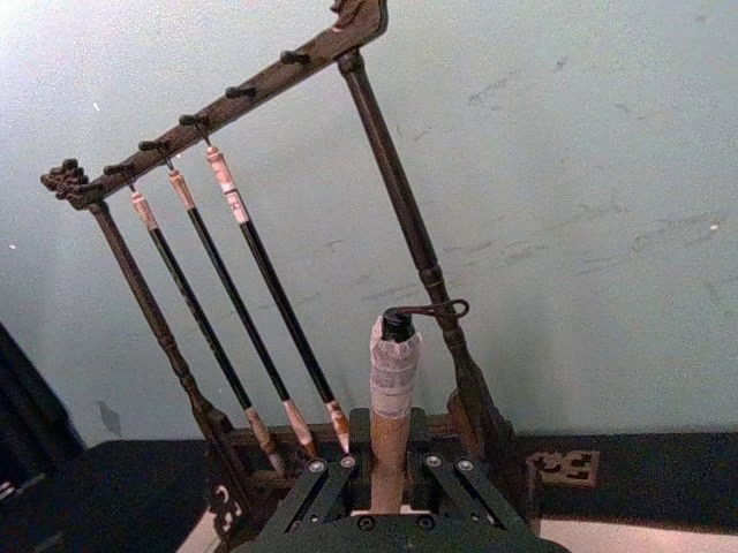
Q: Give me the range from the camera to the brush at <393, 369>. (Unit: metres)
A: 0.120 m
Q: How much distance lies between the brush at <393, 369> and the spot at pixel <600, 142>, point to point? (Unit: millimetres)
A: 251 mm
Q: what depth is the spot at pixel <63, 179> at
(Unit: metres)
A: 0.358 m
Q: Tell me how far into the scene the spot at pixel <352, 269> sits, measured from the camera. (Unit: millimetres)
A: 425 mm
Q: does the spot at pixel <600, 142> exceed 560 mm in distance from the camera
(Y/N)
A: N
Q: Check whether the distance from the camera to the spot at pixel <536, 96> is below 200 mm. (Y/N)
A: N
